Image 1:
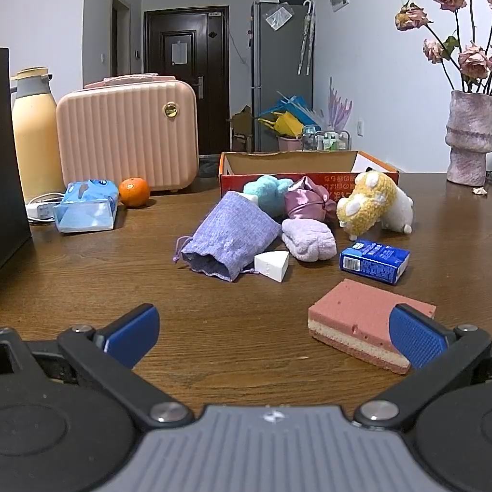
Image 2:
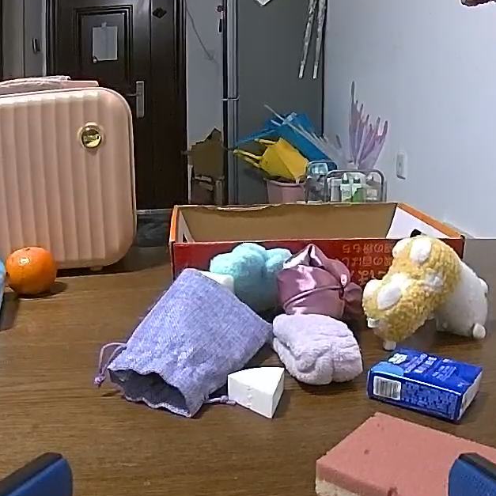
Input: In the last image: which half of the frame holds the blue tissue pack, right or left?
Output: right
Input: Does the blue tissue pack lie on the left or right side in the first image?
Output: right
